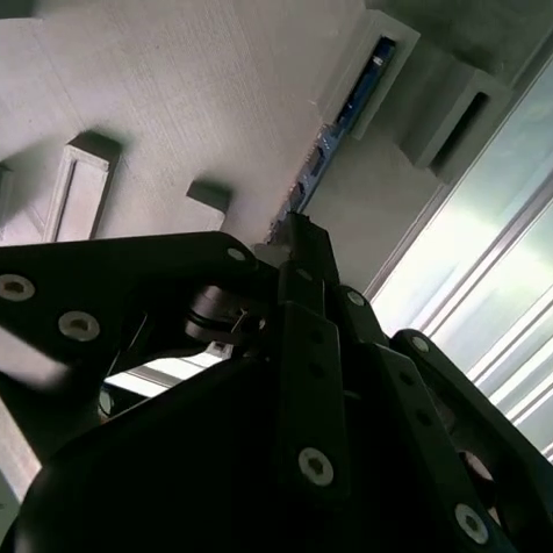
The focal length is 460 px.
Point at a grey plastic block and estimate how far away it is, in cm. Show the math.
Pixel: (91, 156)
Edge pixels: (56, 182), (104, 198)
Span in the image = sqrt((104 - 56)^2 + (198 - 182)^2) = 51 px
True span: about 1.8 cm
Distance = focal length * true span / span in the image = 460 * 1.8 / 51 = 16.2 cm
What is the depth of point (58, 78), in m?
0.166
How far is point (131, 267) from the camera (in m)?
0.096
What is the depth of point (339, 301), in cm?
12.6
